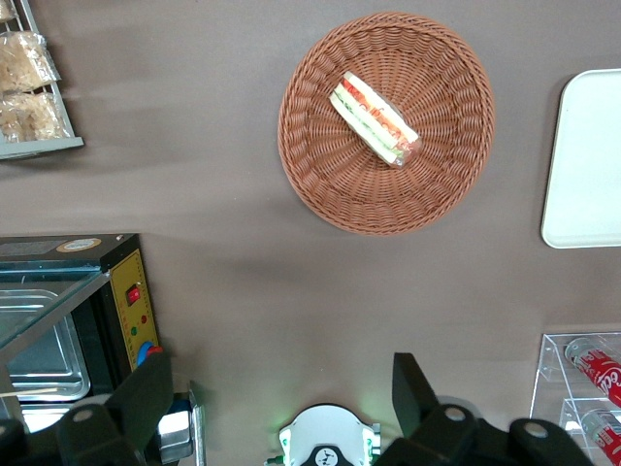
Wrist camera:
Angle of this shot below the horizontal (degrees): 72
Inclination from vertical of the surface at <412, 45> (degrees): 27
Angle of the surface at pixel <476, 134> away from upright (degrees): 28
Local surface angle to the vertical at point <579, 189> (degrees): 89
